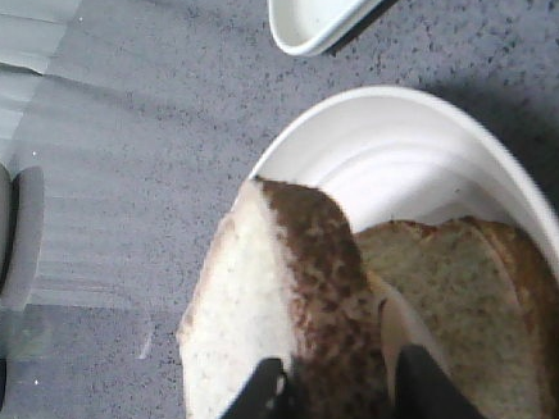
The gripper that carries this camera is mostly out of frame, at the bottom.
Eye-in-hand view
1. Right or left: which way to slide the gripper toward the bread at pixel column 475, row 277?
right
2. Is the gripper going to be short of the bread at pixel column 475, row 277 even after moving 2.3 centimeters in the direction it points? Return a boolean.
True
